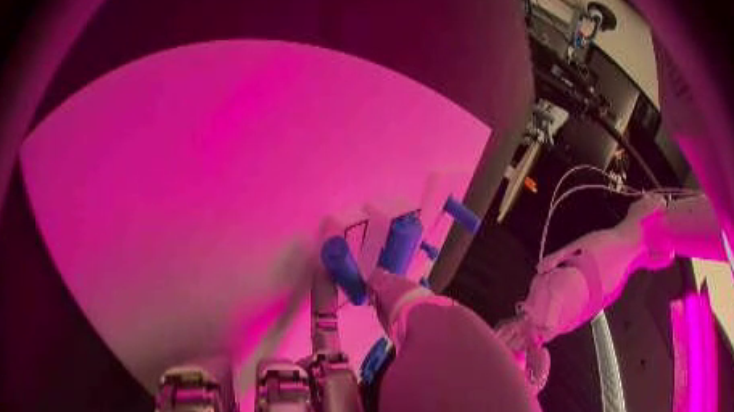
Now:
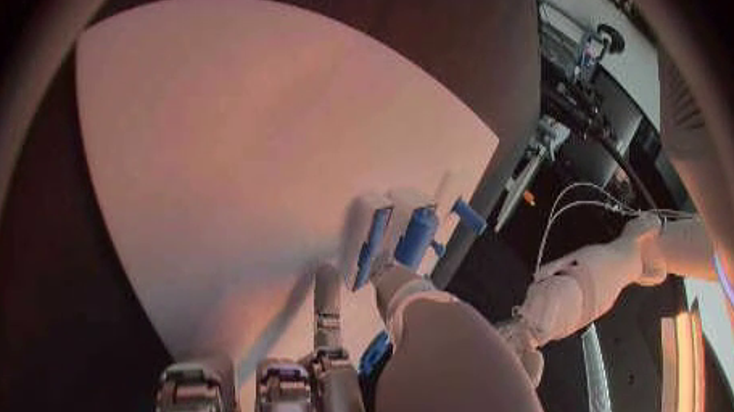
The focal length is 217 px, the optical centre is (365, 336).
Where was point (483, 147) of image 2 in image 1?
[474, 141]
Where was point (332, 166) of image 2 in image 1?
[293, 192]
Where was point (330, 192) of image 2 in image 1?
[296, 218]
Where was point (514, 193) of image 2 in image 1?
[515, 181]
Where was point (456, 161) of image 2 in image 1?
[442, 160]
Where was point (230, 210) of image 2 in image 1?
[191, 258]
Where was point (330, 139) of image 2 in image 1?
[287, 165]
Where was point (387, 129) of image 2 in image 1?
[352, 141]
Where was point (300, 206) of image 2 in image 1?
[264, 239]
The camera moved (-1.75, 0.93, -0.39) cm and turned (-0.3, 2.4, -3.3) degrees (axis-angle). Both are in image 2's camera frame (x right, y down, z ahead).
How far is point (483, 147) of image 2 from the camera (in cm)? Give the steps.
In image 1: (474, 141)
Lens distortion: too large to triangulate
Depth ≈ 20.7 cm
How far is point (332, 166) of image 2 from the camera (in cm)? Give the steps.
In image 1: (293, 192)
Lens distortion: too large to triangulate
Depth ≈ 9.0 cm
